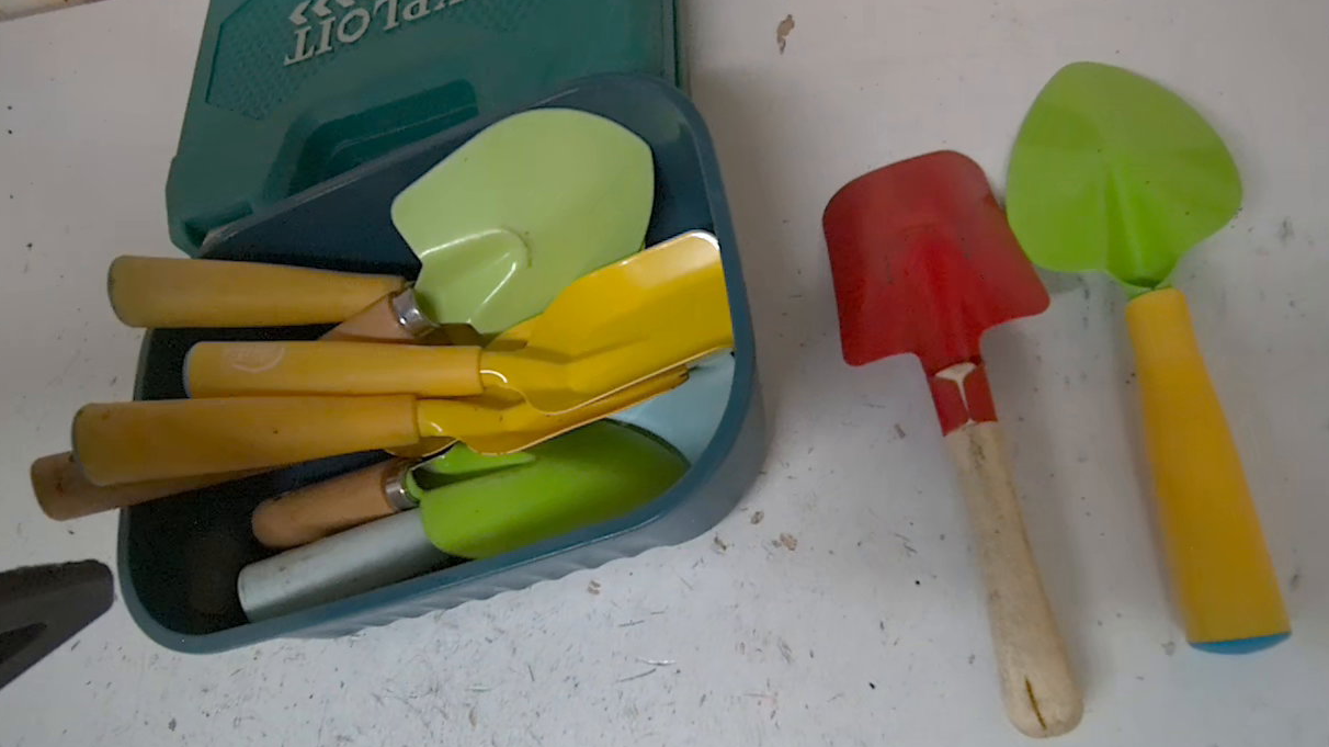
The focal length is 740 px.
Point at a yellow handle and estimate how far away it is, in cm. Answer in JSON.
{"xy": [1227, 586], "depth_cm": 20.7}
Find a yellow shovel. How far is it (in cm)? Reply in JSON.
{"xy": [642, 316], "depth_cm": 27.6}
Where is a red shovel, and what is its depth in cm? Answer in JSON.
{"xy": [927, 261], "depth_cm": 25.9}
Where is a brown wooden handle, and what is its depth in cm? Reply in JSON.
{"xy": [1044, 700], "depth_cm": 21.3}
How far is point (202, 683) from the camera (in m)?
0.324
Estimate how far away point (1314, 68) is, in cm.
26.9
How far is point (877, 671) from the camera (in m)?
0.249
